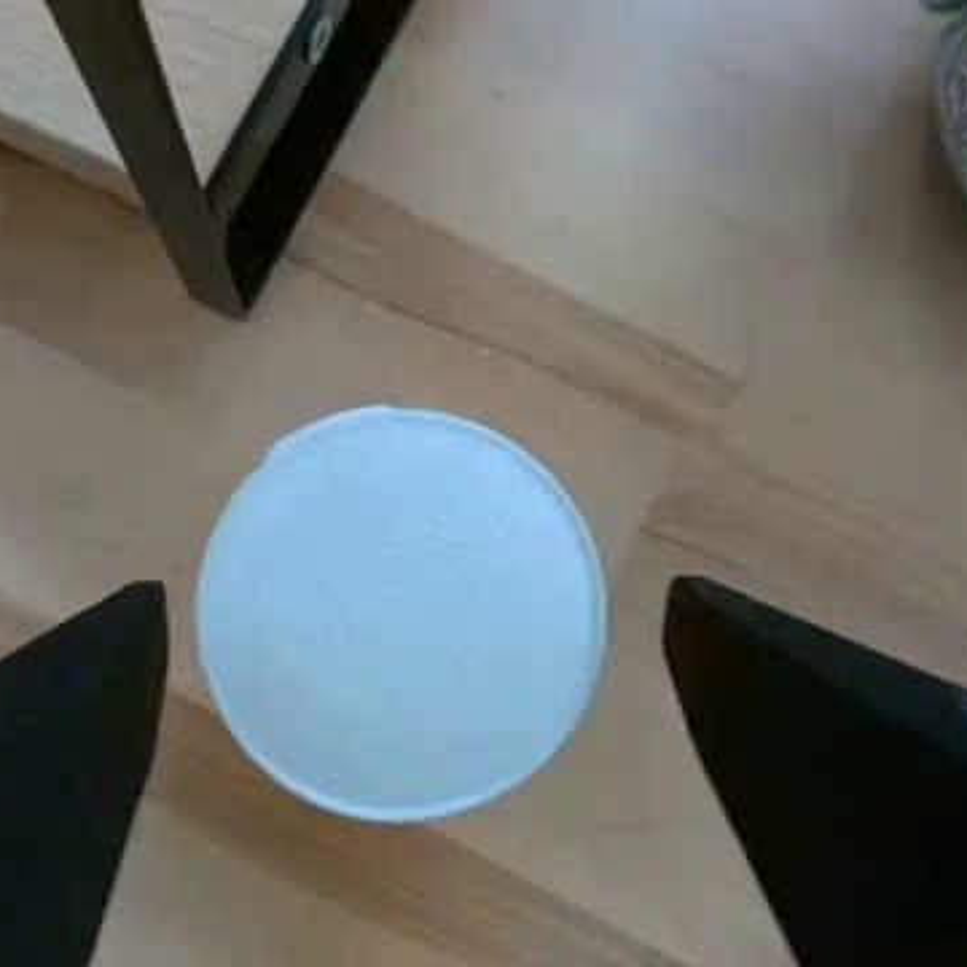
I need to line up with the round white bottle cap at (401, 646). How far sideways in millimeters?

left 6

